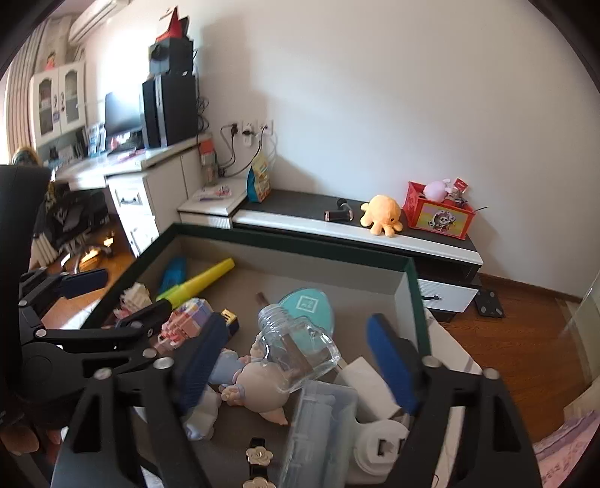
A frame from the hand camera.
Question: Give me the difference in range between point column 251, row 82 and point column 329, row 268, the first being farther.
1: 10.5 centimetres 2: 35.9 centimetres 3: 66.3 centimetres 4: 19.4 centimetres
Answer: 3

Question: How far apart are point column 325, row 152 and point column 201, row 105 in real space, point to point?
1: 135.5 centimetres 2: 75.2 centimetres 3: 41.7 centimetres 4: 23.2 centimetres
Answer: 2

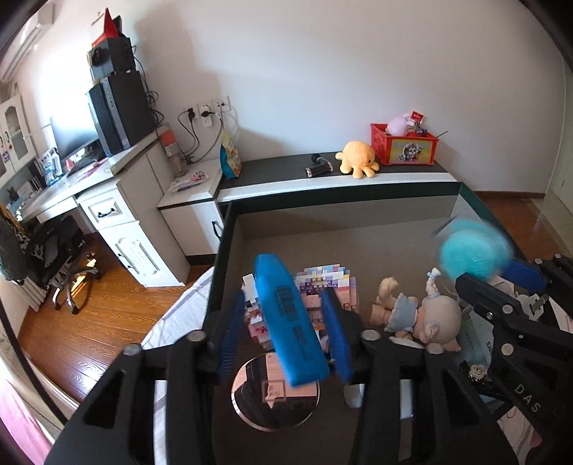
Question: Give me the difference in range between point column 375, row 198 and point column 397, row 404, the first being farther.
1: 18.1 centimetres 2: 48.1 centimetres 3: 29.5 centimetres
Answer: 1

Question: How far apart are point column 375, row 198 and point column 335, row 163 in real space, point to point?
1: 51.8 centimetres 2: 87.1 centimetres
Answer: 2

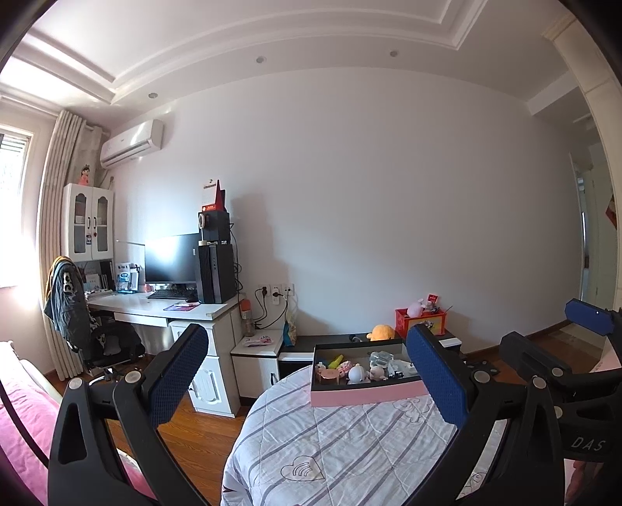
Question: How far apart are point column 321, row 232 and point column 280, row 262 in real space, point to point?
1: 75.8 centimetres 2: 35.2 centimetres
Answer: 2

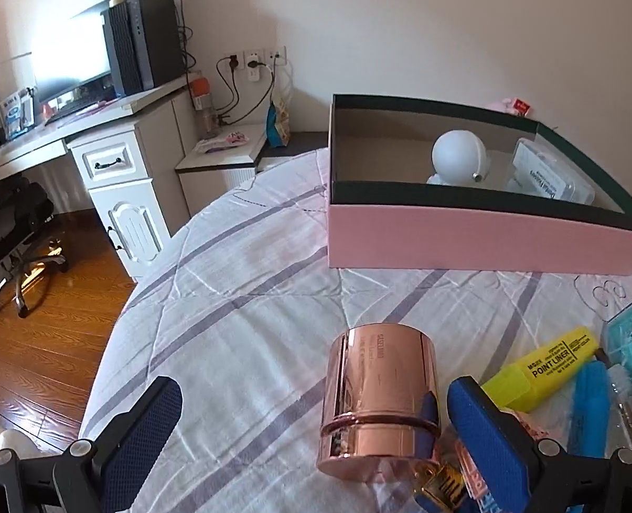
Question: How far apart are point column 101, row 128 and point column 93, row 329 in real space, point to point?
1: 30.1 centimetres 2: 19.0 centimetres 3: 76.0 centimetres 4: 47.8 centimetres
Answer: 3

